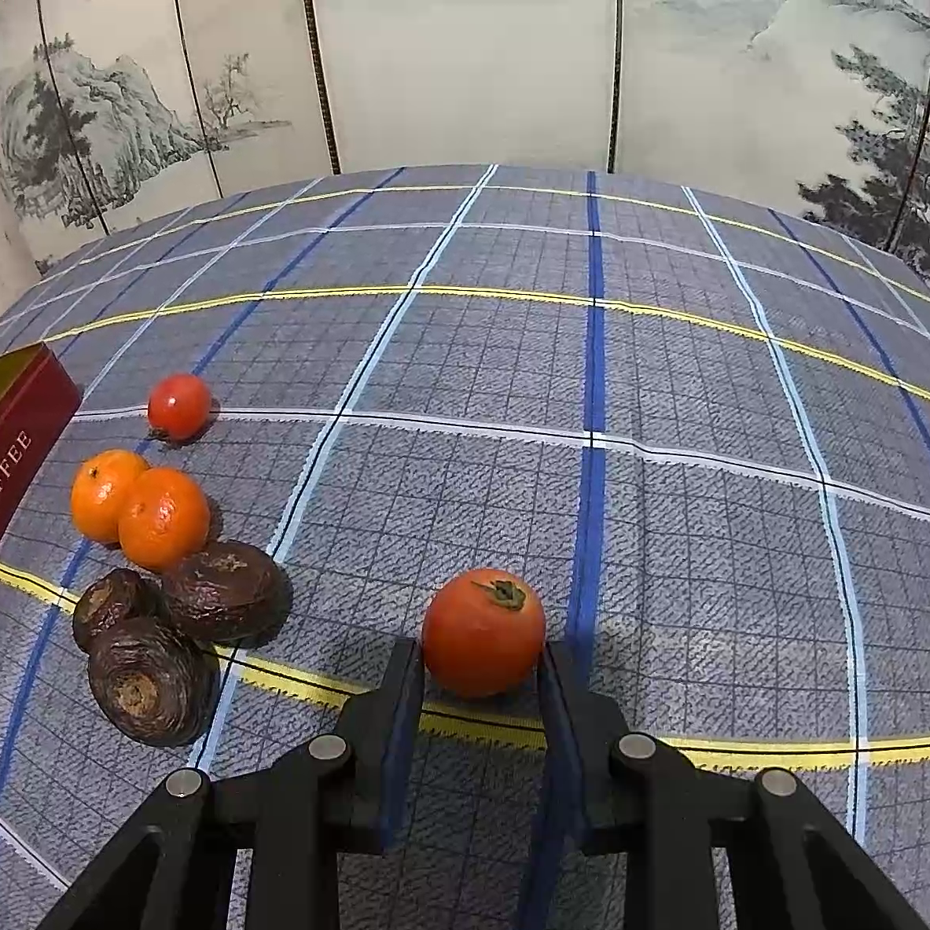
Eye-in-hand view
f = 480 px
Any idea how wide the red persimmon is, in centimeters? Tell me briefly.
Roughly 3.0 centimetres.
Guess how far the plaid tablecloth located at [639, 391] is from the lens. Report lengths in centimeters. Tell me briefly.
It's about 19.5 centimetres away.
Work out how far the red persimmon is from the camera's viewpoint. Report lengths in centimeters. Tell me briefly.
About 10.7 centimetres from the camera.
